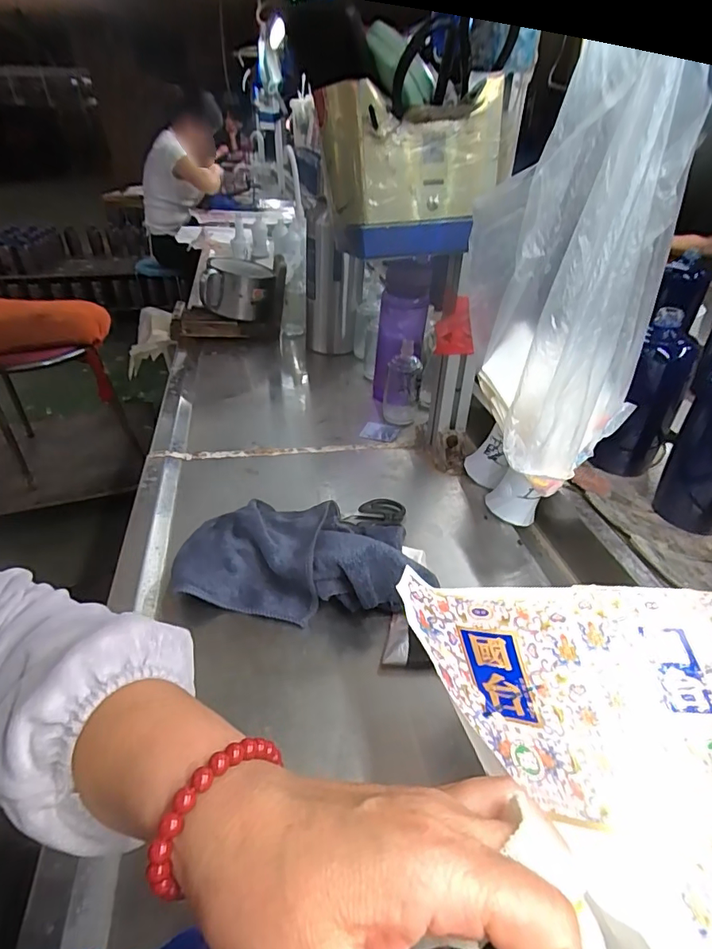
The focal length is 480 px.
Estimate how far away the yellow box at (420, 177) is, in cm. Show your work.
Opposite edges: (322, 166), (498, 166)
Real size ≈ 18.0 cm
Size in the image = 498 − 322 = 176 px
Depth = focal length × real size / size in the image = 480 × 18.0 / 176 = 49.1 cm
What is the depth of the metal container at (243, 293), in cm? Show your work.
Opposite edges: (198, 290), (277, 290)
Real size ≈ 16.1 cm
Size in the image = 277 − 198 = 79 px
Depth = focal length × real size / size in the image = 480 × 16.1 / 79 = 97.8 cm
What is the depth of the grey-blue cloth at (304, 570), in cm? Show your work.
Opposite edges: (170, 572), (433, 574)
Real size ≈ 24.9 cm
Size in the image = √((433 − 170)² + (574 − 572)²) = 263 px
Depth = focal length × real size / size in the image = 480 × 24.9 / 263 = 45.4 cm
